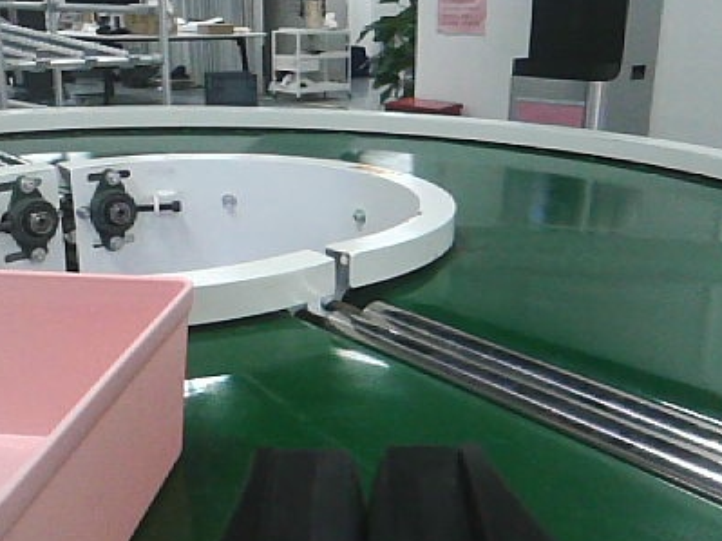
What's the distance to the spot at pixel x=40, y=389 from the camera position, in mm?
523
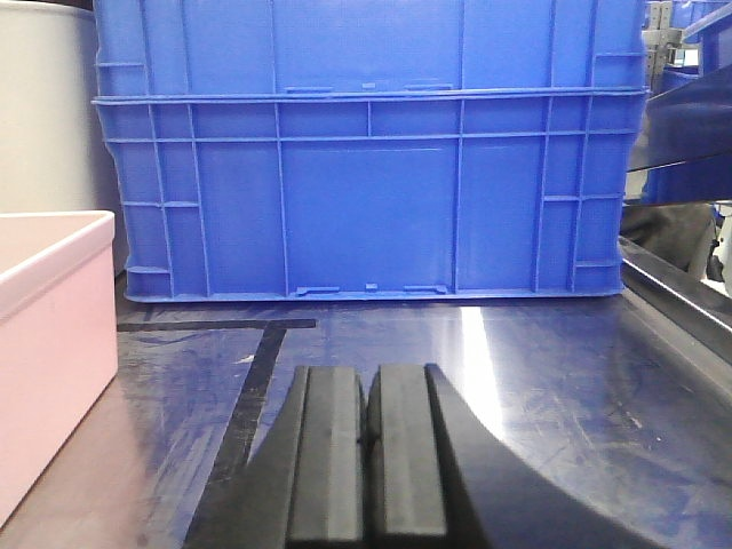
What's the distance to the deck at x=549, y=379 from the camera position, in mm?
359
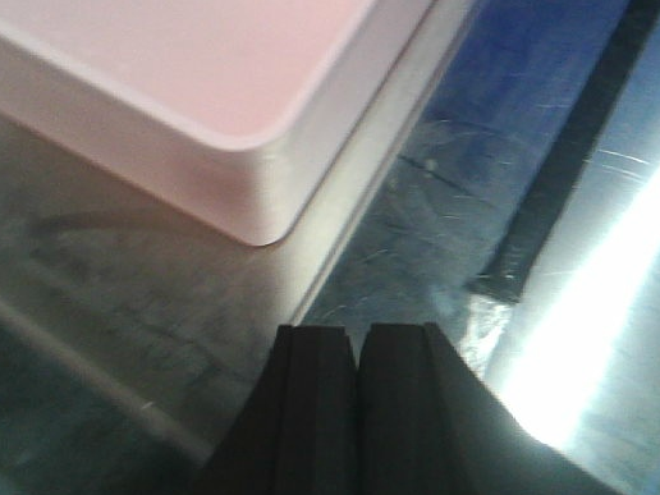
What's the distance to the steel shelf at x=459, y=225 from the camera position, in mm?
242
